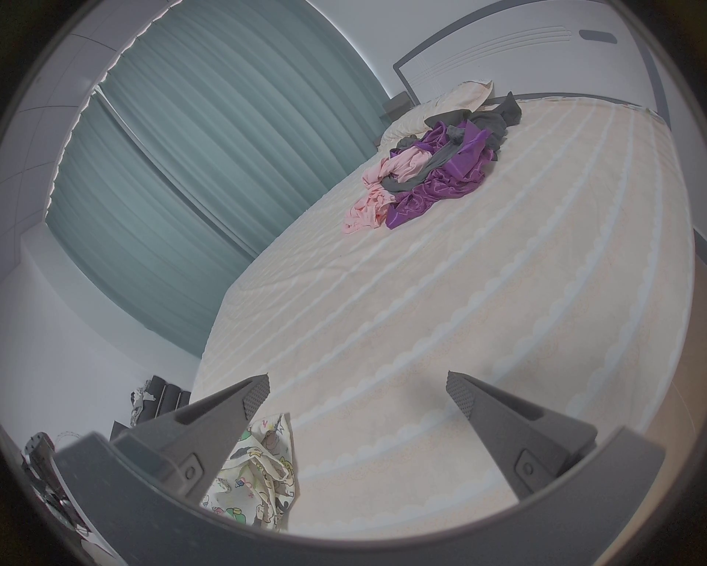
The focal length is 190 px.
Q: Check whether the distance from the camera to the surface at column 222, row 350 is below 50 cm. Answer in JSON.
A: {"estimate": false}
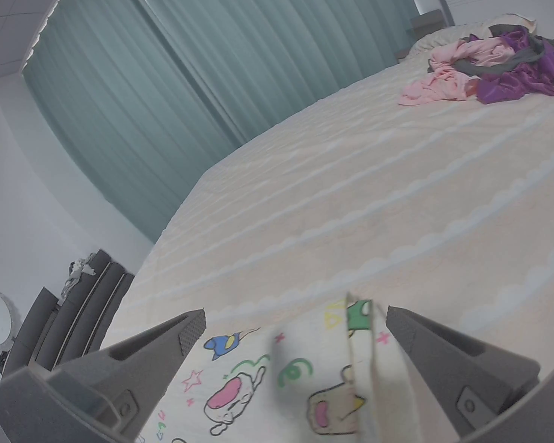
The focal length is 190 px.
Q: Check whether the distance from the camera to the surface at column 154, row 206 is below 500 cm. Answer in JSON.
A: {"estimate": true}
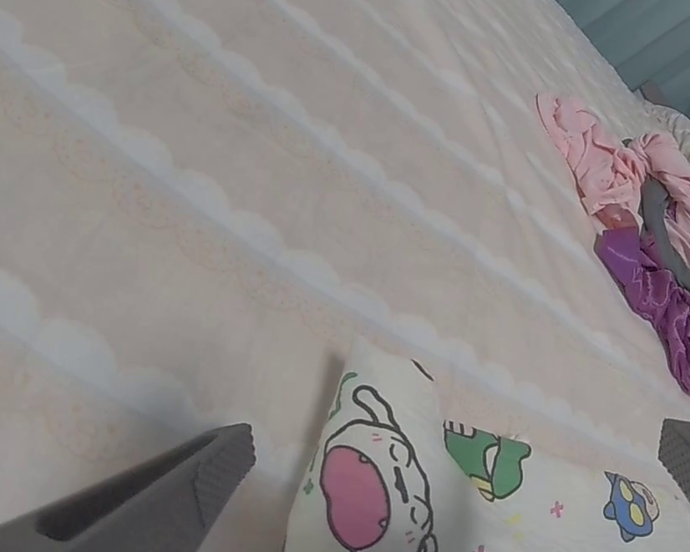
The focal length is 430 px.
Q: Check whether the distance from the camera to the surface at column 159, row 311 is below 30 cm. Answer in JSON.
A: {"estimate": true}
